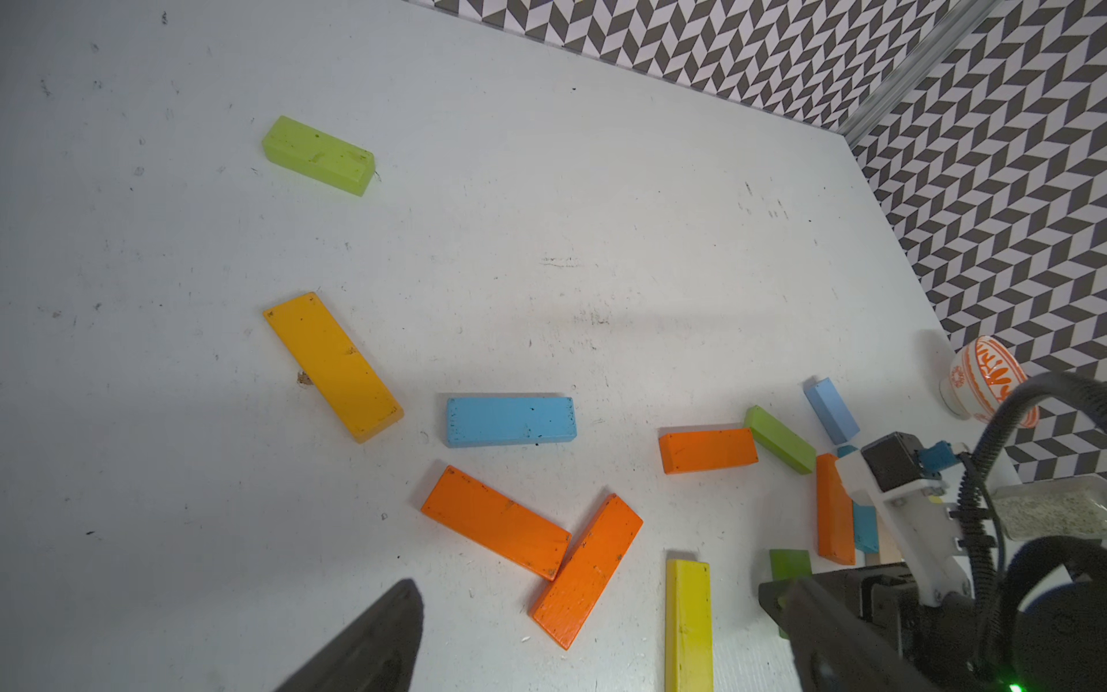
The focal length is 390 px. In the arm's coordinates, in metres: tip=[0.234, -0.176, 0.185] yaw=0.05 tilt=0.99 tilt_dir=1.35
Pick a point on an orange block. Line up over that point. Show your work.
Orange block: at (463, 503)
Spot straight below the gripper: (479, 582)
Gap right in the image: about -0.017 m
Gap up in the image: about 0.040 m
Image right, in the arm's axes = (cos(yaw), sin(yaw)) = (cos(0.05), sin(0.05)) = (0.999, 0.050)
Image up, in the arm's axes = (-sin(yaw), cos(yaw)) = (-0.050, 0.999)
Move = gap right * image right + gap up * image up = -0.017 * (0.999, 0.050) + 0.040 * (-0.050, 0.999) = (-0.019, 0.039) m
Target = tip + move = (0.234, -0.176) + (-0.019, 0.039) = (0.215, -0.137) m
Length of the move = sqrt((-0.019)^2 + 0.039^2) = 0.043 m
Lined up before the move (within 0.02 m)? 0.043 >= 0.02, so no
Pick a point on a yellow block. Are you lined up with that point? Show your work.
Yellow block: at (355, 392)
Spot straight below the gripper: (479, 582)
Gap right in the image: about -0.088 m
Gap up in the image: about 0.096 m
Image right, in the arm's axes = (cos(yaw), sin(yaw)) = (cos(0.05), sin(0.05)) = (0.999, 0.050)
Image up, in the arm's axes = (-sin(yaw), cos(yaw)) = (-0.050, 0.999)
Move = gap right * image right + gap up * image up = -0.088 * (0.999, 0.050) + 0.096 * (-0.050, 0.999) = (-0.093, 0.092) m
Target = tip + move = (0.234, -0.176) + (-0.093, 0.092) = (0.141, -0.084) m
Length of the move = sqrt((-0.093)^2 + 0.092^2) = 0.131 m
Lined up (within 0.02 m)? 0.131 >= 0.02, so no
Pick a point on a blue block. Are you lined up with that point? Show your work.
Blue block: at (486, 421)
Spot straight below the gripper: (479, 582)
Gap right in the image: about -0.009 m
Gap up in the image: about 0.089 m
Image right, in the arm's axes = (cos(yaw), sin(yaw)) = (cos(0.05), sin(0.05)) = (0.999, 0.050)
Image up, in the arm's axes = (-sin(yaw), cos(yaw)) = (-0.050, 0.999)
Move = gap right * image right + gap up * image up = -0.009 * (0.999, 0.050) + 0.089 * (-0.050, 0.999) = (-0.013, 0.088) m
Target = tip + move = (0.234, -0.176) + (-0.013, 0.088) = (0.221, -0.088) m
Length of the move = sqrt((-0.013)^2 + 0.088^2) = 0.089 m
Lined up (within 0.02 m)? 0.089 >= 0.02, so no
